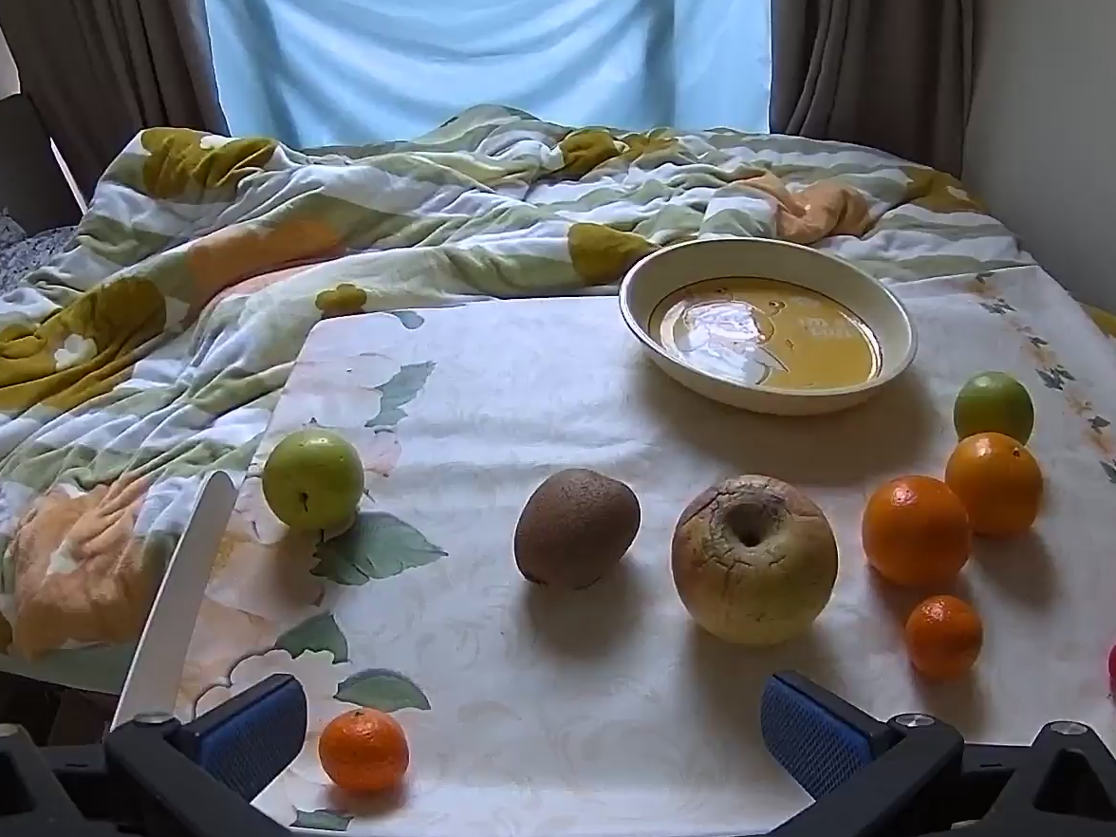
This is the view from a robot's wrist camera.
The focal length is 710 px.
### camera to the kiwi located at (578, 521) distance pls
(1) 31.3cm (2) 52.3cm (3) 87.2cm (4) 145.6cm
1

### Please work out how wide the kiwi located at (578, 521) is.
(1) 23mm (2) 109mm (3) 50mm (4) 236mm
3

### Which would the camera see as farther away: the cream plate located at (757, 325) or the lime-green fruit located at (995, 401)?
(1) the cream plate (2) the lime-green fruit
1

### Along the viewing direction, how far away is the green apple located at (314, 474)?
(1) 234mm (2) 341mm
2

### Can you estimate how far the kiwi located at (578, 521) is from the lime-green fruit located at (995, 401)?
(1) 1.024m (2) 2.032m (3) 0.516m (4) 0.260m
4

